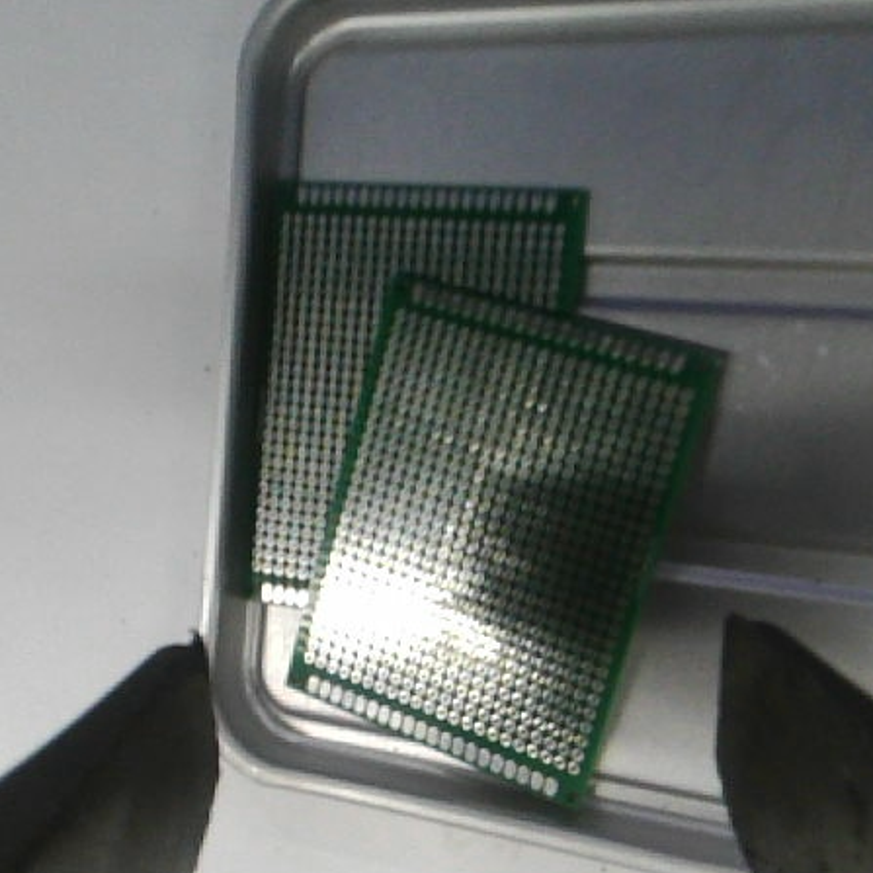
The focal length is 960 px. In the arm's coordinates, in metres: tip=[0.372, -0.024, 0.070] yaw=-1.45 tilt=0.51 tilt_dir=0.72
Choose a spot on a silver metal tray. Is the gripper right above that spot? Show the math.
Silver metal tray: at (832, 182)
Going straight down, the gripper lands at: (568, 636)
Error right in the picture ≈ 0.046 m
Error up in the picture ≈ 0.075 m
Picture right, in the arm's axes = (cos(yaw), sin(yaw)) = (cos(-1.45), sin(-1.45)) = (0.121, -0.993)
Picture up, in the arm's axes = (-sin(yaw), cos(yaw)) = (0.993, 0.121)
Move = error right × picture right + error up × picture up = 0.046 × (0.121, -0.993) + 0.075 × (0.993, 0.121) = (0.080, -0.037) m
Goal = tip + move = (0.372, -0.024) + (0.080, -0.037) = (0.452, -0.061) m
Distance to move = √(0.080² + (-0.037)²) = 0.088 m
Lined up (within 0.02 m)? 0.088 ≥ 0.02, so no
